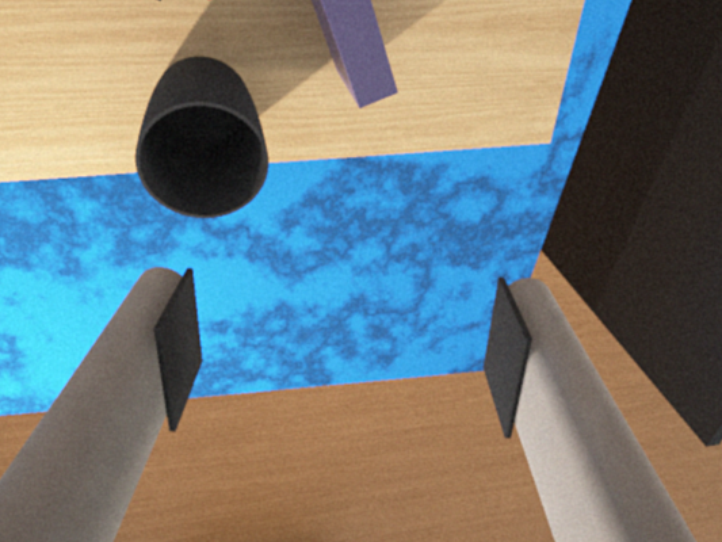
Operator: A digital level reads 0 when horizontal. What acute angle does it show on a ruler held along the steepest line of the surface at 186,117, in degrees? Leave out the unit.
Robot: 0
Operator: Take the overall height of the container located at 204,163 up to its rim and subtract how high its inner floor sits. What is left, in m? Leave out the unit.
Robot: 0.11
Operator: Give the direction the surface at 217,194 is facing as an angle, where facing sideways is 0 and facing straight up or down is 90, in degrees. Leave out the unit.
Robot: 1
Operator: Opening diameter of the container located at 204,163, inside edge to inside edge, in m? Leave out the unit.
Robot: 0.08
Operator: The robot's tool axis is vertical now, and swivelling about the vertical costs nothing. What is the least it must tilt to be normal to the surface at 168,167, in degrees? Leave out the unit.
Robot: 88
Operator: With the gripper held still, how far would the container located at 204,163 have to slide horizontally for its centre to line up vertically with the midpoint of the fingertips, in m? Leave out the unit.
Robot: 0.09
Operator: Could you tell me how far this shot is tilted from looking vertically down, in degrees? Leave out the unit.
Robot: 40
